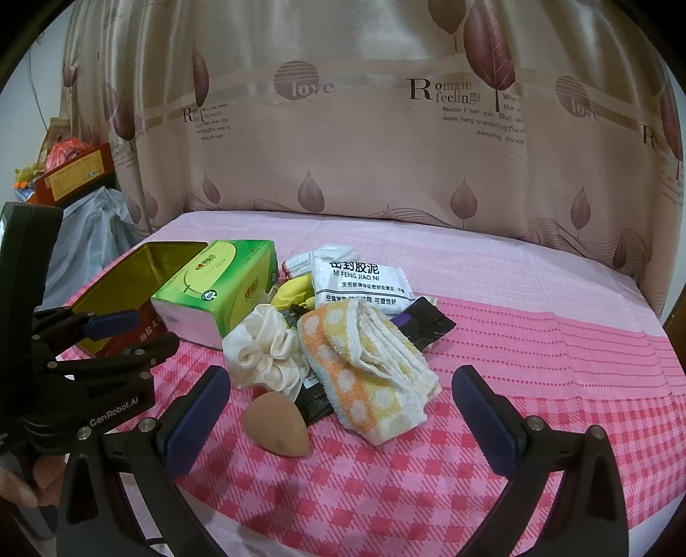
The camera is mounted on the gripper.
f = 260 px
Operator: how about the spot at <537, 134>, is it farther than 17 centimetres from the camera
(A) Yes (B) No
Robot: A
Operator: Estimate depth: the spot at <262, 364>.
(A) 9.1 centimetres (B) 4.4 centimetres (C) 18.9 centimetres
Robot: C
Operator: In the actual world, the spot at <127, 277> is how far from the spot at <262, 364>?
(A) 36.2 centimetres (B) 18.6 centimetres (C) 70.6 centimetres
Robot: A
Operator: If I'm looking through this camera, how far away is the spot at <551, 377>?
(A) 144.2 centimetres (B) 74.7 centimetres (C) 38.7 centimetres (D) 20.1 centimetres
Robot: D
